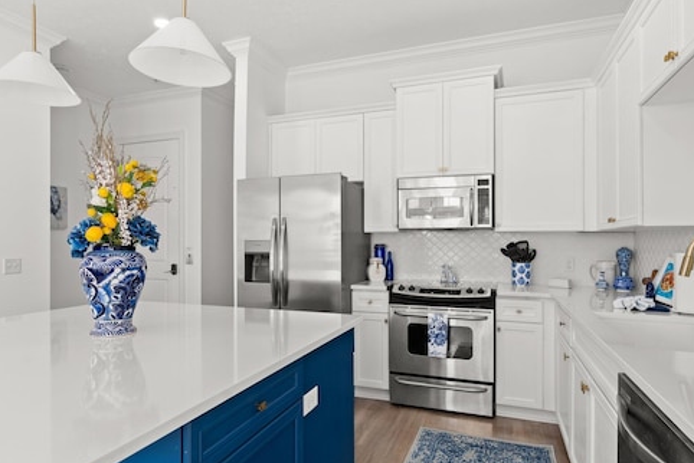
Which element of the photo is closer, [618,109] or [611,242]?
[618,109]

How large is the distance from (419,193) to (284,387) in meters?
2.44

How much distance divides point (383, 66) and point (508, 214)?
1.81 metres

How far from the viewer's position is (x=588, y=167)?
3291mm

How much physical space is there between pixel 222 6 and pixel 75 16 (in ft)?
3.71

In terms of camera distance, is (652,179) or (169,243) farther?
(169,243)

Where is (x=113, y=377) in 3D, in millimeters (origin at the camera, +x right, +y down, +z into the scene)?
(-617, 386, 1190)

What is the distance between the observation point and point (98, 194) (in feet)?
5.37

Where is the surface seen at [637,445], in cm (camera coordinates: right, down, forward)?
(80, 59, 126)

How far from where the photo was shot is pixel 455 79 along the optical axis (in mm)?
3583

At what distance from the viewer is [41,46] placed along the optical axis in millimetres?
3652

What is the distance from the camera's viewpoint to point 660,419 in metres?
1.13

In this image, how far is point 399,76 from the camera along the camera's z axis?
4.25 meters

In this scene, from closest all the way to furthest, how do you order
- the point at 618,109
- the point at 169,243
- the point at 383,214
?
the point at 618,109
the point at 383,214
the point at 169,243

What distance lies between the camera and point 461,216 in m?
3.53

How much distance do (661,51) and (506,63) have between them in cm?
205

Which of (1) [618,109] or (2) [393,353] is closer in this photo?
(1) [618,109]

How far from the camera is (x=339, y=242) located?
345 centimetres

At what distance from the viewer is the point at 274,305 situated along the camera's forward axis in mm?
3600

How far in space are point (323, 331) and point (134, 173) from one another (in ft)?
3.03

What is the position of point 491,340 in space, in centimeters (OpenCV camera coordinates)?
(103, 78, 325)

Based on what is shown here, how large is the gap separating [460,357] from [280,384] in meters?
2.18

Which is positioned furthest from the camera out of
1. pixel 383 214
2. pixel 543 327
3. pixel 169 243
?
pixel 169 243
